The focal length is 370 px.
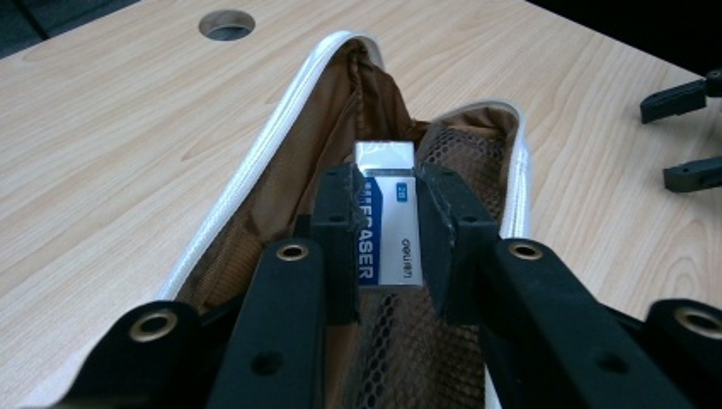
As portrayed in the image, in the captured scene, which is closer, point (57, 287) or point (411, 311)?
point (411, 311)

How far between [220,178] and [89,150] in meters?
0.092

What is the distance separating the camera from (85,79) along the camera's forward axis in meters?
0.284

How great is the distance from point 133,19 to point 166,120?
0.455 feet

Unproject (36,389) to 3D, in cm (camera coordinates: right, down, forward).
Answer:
(-14.8, 8.4, 16.8)

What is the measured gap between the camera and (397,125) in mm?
227

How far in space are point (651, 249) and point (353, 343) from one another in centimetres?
21.8

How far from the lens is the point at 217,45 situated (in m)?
0.321

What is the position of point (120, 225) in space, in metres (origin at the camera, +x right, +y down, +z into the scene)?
(-0.144, 0.012, 0.219)

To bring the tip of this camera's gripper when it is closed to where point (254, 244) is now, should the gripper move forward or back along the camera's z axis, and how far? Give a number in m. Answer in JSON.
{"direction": "forward", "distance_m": 0.024}

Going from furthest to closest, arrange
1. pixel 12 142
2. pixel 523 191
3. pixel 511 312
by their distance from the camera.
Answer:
pixel 12 142
pixel 523 191
pixel 511 312

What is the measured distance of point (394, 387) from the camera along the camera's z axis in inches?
5.22

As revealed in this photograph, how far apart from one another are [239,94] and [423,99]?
0.147 m

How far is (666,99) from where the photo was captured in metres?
0.287

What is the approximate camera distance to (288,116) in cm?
12.9

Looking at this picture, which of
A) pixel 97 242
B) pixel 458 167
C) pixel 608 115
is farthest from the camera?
pixel 608 115

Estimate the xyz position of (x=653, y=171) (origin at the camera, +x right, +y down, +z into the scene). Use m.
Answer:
(0.223, -0.026, 0.281)

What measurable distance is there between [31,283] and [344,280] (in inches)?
8.15

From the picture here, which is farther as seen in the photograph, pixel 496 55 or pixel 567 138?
pixel 496 55

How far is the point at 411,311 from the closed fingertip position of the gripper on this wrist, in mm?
61

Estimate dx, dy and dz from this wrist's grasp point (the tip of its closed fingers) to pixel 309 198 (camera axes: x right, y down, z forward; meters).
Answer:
(-0.029, 0.002, 0.068)

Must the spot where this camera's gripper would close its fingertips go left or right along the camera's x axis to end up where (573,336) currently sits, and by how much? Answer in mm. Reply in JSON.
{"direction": "right", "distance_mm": 27}

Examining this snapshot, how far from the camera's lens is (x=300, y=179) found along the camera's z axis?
0.165 metres

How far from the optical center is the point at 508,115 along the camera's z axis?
19.1 centimetres

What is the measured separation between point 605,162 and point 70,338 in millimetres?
359

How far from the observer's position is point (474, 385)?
4.96 inches
